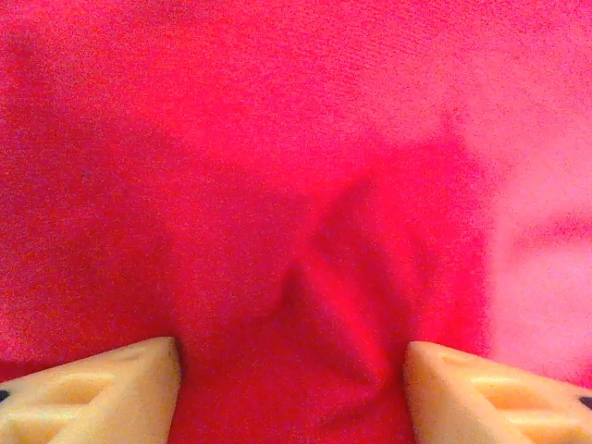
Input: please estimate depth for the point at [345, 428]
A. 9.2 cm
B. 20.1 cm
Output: A.
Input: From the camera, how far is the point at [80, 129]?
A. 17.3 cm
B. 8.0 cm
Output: B.
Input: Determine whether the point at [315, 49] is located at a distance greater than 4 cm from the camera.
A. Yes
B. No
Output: A.
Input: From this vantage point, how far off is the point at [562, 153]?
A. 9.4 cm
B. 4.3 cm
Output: A.
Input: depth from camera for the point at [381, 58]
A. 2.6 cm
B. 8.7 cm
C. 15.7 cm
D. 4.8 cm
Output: B.
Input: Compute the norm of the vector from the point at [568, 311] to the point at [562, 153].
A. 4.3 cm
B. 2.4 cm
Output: A.
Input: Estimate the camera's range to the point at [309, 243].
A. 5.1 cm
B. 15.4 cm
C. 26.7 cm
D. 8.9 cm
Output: D.
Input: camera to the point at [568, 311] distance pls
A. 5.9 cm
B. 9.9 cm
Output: B.
